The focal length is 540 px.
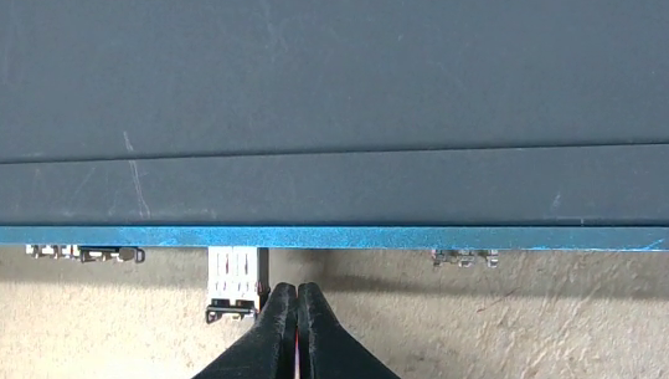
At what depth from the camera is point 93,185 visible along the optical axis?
0.127 metres

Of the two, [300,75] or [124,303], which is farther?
[124,303]

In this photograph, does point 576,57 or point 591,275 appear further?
point 591,275

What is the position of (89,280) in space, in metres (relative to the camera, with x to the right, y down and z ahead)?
(-0.082, 0.030, 0.173)

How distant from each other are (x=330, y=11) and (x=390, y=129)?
0.028 m

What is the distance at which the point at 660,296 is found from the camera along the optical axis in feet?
0.475

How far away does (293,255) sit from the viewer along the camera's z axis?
6.36 inches

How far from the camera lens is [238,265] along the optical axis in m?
0.128

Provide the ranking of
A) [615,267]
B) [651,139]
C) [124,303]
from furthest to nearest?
[124,303]
[615,267]
[651,139]

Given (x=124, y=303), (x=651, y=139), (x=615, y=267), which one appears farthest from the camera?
(x=124, y=303)

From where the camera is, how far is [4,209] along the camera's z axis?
0.131 m

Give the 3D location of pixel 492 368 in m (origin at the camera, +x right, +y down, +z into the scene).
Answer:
(0.045, 0.051, 0.151)

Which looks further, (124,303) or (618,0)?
(124,303)

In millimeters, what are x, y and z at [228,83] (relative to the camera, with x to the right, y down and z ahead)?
(-24, -23, 121)

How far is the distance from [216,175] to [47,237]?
4.8 centimetres

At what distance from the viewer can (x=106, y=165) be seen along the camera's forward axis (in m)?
0.126

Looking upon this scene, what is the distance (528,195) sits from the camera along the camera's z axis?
0.364 ft

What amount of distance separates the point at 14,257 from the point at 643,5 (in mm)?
192

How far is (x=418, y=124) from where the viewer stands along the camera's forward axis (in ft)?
0.376

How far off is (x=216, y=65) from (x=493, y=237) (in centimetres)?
7.1

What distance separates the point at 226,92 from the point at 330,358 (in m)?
0.064

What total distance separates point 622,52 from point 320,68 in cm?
5.9

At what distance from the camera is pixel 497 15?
0.112 m
